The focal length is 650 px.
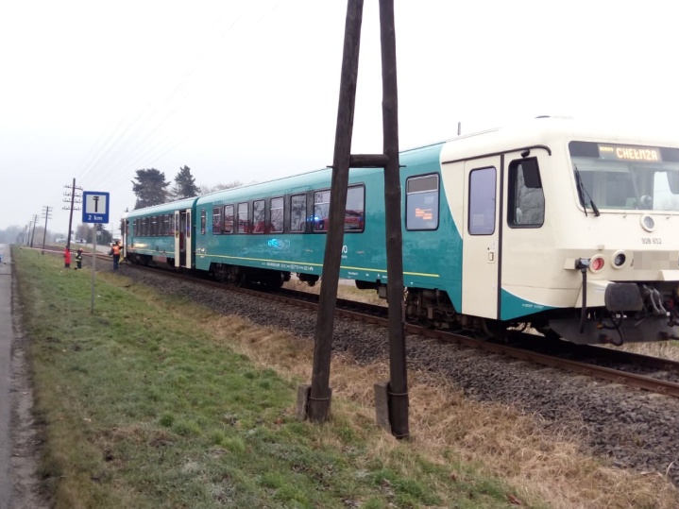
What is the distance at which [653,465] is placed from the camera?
5945 millimetres

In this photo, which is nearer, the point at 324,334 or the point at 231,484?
the point at 231,484

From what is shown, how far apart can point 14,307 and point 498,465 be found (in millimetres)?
12224

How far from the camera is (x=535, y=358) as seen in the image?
341 inches

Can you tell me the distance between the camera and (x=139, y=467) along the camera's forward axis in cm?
470

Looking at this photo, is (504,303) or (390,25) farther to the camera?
(504,303)

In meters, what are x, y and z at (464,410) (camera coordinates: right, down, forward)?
(1.50, 1.88, 7.91)

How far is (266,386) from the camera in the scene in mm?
7948

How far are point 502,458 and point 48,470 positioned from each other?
13.9 ft

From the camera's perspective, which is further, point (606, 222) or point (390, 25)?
point (606, 222)

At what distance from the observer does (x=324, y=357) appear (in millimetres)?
6340

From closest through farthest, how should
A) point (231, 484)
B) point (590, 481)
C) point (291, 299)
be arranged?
point (231, 484) → point (590, 481) → point (291, 299)

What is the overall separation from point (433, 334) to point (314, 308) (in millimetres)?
4599

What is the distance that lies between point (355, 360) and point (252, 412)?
13.9 feet

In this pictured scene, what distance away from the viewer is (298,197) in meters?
14.7

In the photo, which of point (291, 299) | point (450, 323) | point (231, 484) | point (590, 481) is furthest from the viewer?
point (291, 299)

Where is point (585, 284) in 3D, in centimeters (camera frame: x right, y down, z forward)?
(286, 35, 768)

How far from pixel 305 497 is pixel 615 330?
5230mm

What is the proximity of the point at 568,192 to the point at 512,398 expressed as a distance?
257 centimetres

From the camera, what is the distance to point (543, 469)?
609 centimetres

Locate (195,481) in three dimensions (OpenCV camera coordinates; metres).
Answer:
(-0.99, 1.56, 4.42)

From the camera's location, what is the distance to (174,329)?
506 inches

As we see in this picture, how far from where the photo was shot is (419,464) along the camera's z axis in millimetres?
5396
